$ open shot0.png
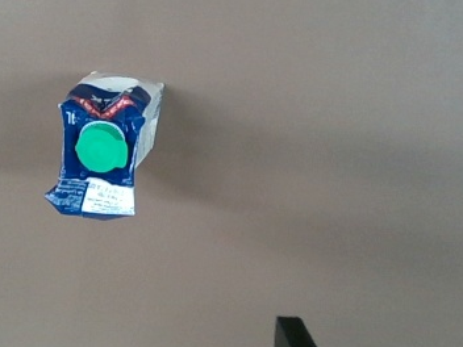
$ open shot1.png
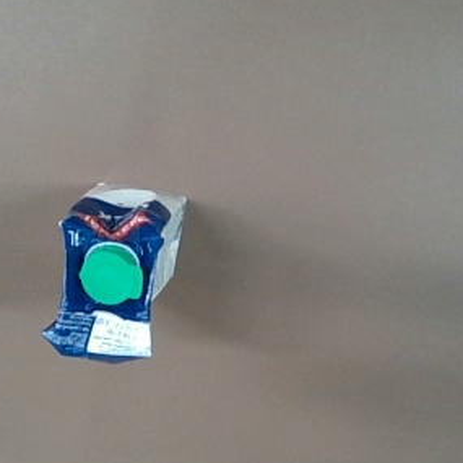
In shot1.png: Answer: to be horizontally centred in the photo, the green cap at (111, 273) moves right.
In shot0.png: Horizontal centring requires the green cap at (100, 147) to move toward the right.
